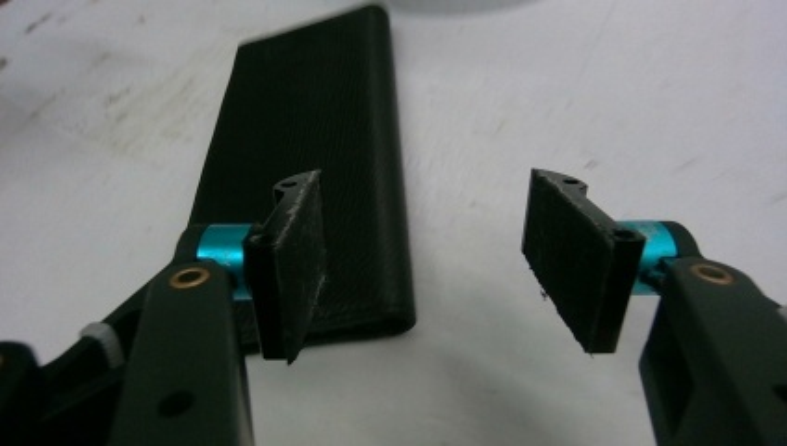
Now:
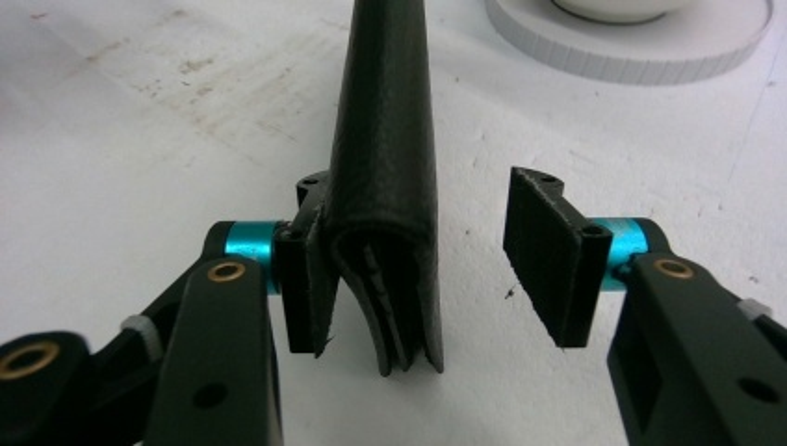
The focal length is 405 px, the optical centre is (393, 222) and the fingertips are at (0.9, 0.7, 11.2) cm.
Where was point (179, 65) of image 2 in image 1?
[102, 101]
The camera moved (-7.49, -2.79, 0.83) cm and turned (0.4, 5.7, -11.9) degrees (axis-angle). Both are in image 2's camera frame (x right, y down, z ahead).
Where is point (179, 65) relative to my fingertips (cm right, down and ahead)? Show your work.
Same point in image 1: (102, 101)
Lens distortion: small
Without the rotation = (102, 101) rotated by (-0.4, -5.7, 11.9) degrees = (72, 29)
Disparity in x = 72 - 179 = -107 px
Pixels from centre = 72 - 393 = -321 px
Depth = (focal length * move right - pixels from centre * move ahead) / disparity = (405 * (-7.49) - (-321) * 0.83) / (-107) = (-3033.45 - (-266.43)) / (-107) = -2767.02 / (-107) = 25.9 cm
Right of the camera ~ -13.9 cm
Down from the camera ~ -10.1 cm
From the fingertips = (right, down, depth) - fingertips = (-13.9, -10.1, 25.9) - (0.9, 0.7, 11.2) = (-14.8, -10.8, 14.7) cm
Would the fingertips close on that exact spot? no
